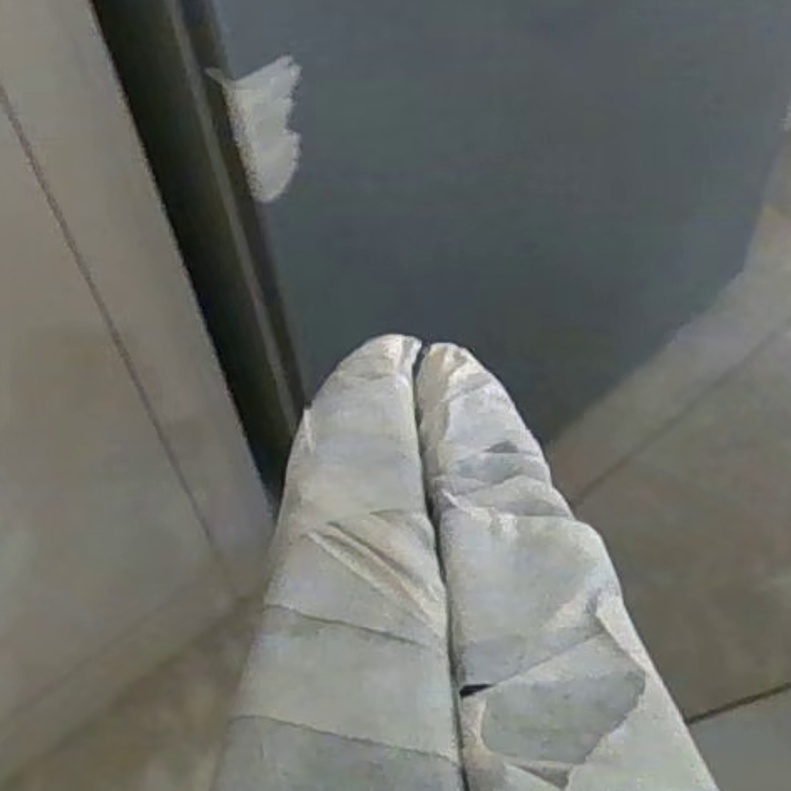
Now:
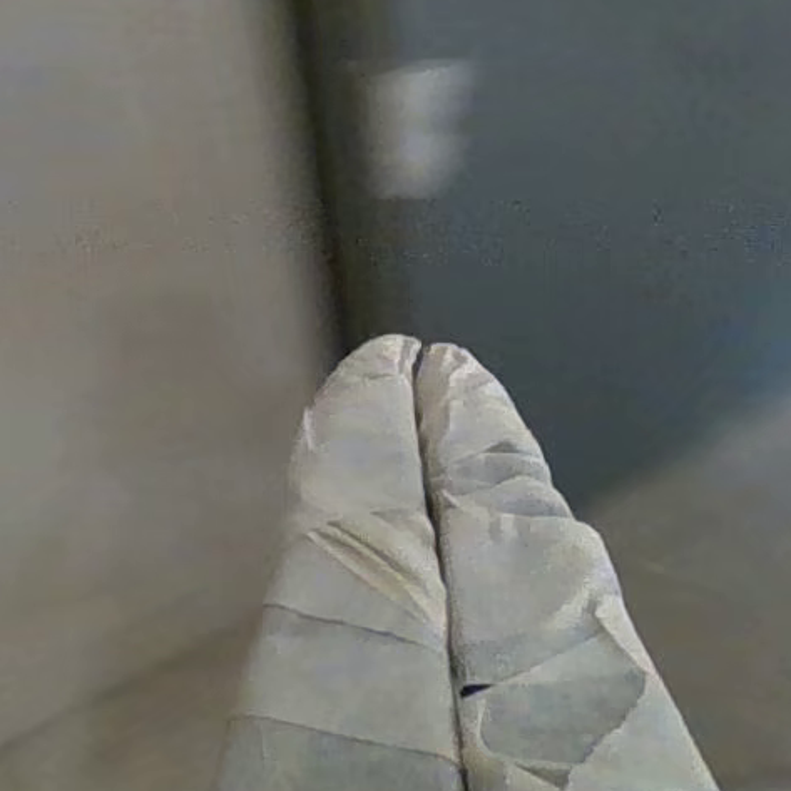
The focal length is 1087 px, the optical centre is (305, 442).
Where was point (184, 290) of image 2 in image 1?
[64, 324]
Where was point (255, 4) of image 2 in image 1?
[81, 29]
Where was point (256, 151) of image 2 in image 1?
[111, 175]
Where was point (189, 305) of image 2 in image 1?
[72, 338]
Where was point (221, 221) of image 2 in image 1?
[89, 250]
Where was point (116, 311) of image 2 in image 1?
out of view
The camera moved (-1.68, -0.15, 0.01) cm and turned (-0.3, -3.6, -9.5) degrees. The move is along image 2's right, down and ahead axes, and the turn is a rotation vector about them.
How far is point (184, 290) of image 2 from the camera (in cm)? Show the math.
Match in image 1: (64, 324)
Lens distortion: small
With the camera's turn undone = (64, 324) rotated by (0.3, 3.6, 9.5) degrees = (157, 287)
Parallax in x = 157 − 184 = -27 px
Pixels from centre = 157 − 305 = -148 px
Depth = (focal length × move right − pixels from centre × move ahead) ÷ parallax = (1087 × (-1.68) − (-148) × 0.01) ÷ (-27) = (-1826.16 − (-1.48)) ÷ (-27) = -1824.68 ÷ (-27) = 67.6 cm
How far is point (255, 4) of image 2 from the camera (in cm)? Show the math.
Match in image 1: (81, 29)
Lens distortion: small
With the camera's turn undone = (81, 29) rotated by (0.3, 3.6, 9.5) degrees = (222, 1)
Parallax in x = 222 − 255 = -33 px
Pixels from centre = 222 − 305 = -83 px
Depth = (focal length × move right − pixels from centre × move ahead) ÷ parallax = (1087 × (-1.68) − (-83) × 0.01) ÷ (-33) = (-1826.16 − (-0.83)) ÷ (-33) = -1825.33 ÷ (-33) = 55.3 cm
